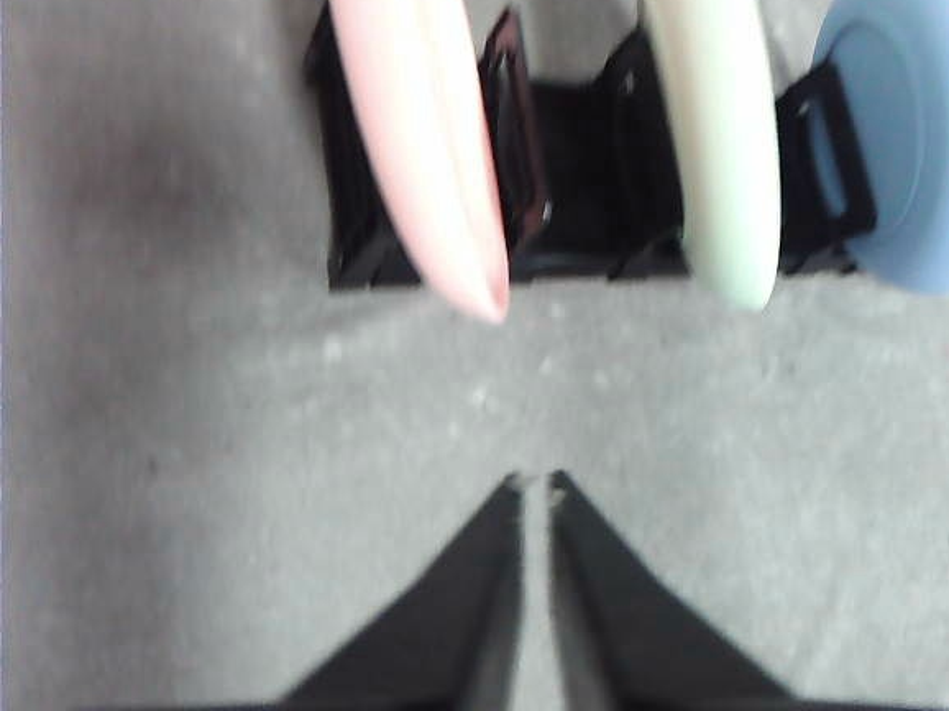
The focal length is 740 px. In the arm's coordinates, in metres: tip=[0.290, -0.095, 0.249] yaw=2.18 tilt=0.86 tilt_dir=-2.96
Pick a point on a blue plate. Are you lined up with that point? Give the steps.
Blue plate: pixel (938, 105)
Where the gripper would land if lowered vertically: (306, 581)
Error right in the image ~ 0.257 m
Error up in the image ~ 0.222 m
Image right, in the arm's axes = (cos(yaw), sin(yaw)) = (cos(2.18), sin(2.18)) = (-0.572, 0.820)
Image up, in the arm's axes = (-sin(yaw), cos(yaw)) = (-0.820, -0.572)
Move = error right * image right + error up * image up = 0.257 * (-0.572, 0.820) + 0.222 * (-0.820, -0.572) = (-0.329, 0.084) m
Target = tip + move = (0.290, -0.095) + (-0.329, 0.084) = (-0.039, -0.011) m
Length of the move = sqrt((-0.329)**2 + 0.084**2) = 0.340 m
Lined up (within 0.02 m)? 0.340 >= 0.02, so no
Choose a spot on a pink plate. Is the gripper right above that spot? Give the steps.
Pink plate: pixel (414, 105)
Where the gripper would land if lowered vertically: (306, 581)
Error right in the image ~ -0.012 m, after correcting for the viewing angle (in raw pixels, the point is right of the landing spot)
Error up in the image ~ 0.117 m
Image right, in the arm's axes = (cos(yaw), sin(yaw)) = (cos(2.18), sin(2.18)) = (-0.572, 0.820)
Image up, in the arm's axes = (-sin(yaw), cos(yaw)) = (-0.820, -0.572)
Move = error right * image right + error up * image up = -0.012 * (-0.572, 0.820) + 0.117 * (-0.820, -0.572) = (-0.089, -0.077) m
Target = tip + move = (0.290, -0.095) + (-0.089, -0.077) = (0.201, -0.172) m
Length of the move = sqrt((-0.089)**2 + (-0.077)**2) = 0.118 m
Lined up (within 0.02 m)? 0.118 >= 0.02, so no
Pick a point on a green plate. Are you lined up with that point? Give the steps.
Green plate: pixel (710, 105)
Where the gripper would land if lowered vertically: (306, 581)
Error right in the image ~ 0.106 m
Error up in the image ~ 0.166 m
Image right, in the arm's axes = (cos(yaw), sin(yaw)) = (cos(2.18), sin(2.18)) = (-0.572, 0.820)
Image up, in the arm's axes = (-sin(yaw), cos(yaw)) = (-0.820, -0.572)
Move = error right * image right + error up * image up = 0.106 * (-0.572, 0.820) + 0.166 * (-0.820, -0.572) = (-0.197, -0.008) m
Target = tip + move = (0.290, -0.095) + (-0.197, -0.008) = (0.093, -0.103) m
Length of the move = sqrt((-0.197)**2 + (-0.008)**2) = 0.197 m
Lined up (within 0.02 m)? 0.197 >= 0.02, so no
